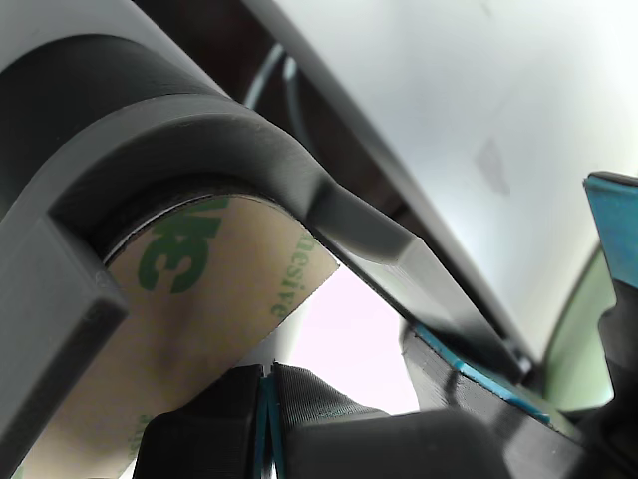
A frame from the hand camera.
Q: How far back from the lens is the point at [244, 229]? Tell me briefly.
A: About 10.7 centimeters from the camera.
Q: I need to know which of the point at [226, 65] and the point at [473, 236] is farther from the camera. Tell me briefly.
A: The point at [473, 236] is the farther one.
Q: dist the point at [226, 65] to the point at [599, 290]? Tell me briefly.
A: The distance is about 41.2 centimeters.
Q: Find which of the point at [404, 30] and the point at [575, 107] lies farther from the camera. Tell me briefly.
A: That would be the point at [575, 107].
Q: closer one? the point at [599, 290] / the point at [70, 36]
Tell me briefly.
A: The point at [70, 36].
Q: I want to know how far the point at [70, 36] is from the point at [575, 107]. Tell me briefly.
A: The distance is about 31.6 centimeters.
